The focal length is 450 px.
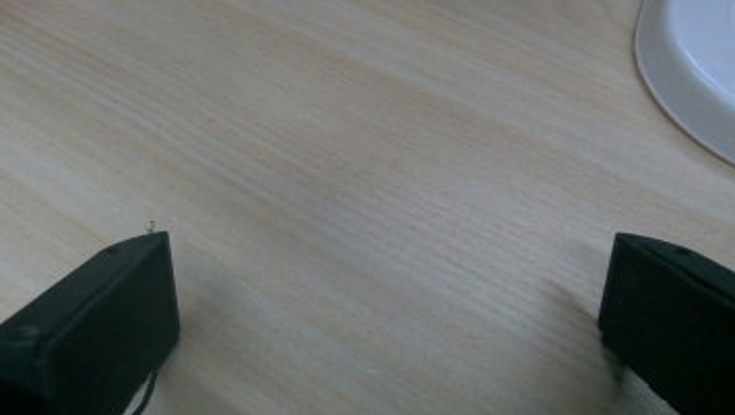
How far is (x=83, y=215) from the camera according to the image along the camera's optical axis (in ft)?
0.348

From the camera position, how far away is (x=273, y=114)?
0.404 ft

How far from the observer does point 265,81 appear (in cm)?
12.9

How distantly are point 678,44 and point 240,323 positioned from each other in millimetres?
133

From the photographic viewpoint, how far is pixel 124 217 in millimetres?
106

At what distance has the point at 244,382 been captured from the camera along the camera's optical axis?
0.294 feet

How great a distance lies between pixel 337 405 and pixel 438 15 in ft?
0.390

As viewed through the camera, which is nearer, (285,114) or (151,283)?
(151,283)

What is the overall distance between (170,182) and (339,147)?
44 millimetres

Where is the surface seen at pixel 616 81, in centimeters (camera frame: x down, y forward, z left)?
(-3.7, 13.4, -7.2)

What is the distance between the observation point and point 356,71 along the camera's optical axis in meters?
0.132

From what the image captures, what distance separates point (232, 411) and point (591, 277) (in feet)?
0.274

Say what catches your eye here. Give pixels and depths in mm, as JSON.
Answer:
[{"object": "white bin lid", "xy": [727, 65], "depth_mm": 121}]

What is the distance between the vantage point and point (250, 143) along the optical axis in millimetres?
118

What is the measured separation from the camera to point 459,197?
0.113m

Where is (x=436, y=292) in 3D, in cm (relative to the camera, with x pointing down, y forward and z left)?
(1.9, 10.1, -1.5)

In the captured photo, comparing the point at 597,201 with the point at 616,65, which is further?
the point at 616,65

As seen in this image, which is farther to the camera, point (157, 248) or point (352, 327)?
point (352, 327)
